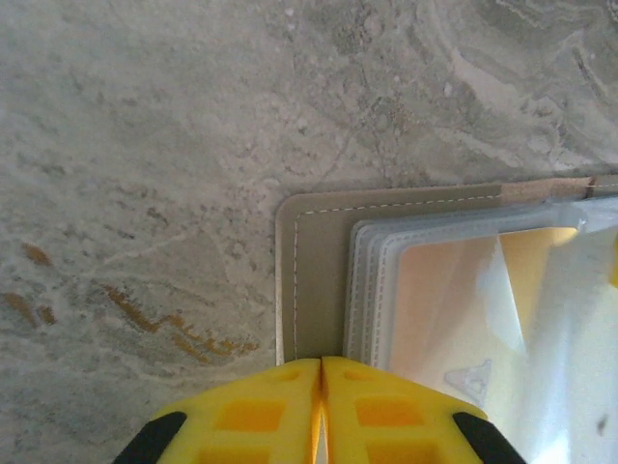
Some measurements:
The flat gray folding card holder at <314, 280> and the thin yellow-orange rectangular credit card at <435, 290> are 0.030 meters apart.
The direct distance between the spot at <477, 139> and the spot at <164, 138> works out to 0.074 meters.
In the real scene, the spot at <298, 235> and the spot at <388, 379> are separated by 0.034 meters, point to point.
The scene depth at the spot at <595, 40> is 0.104 meters.
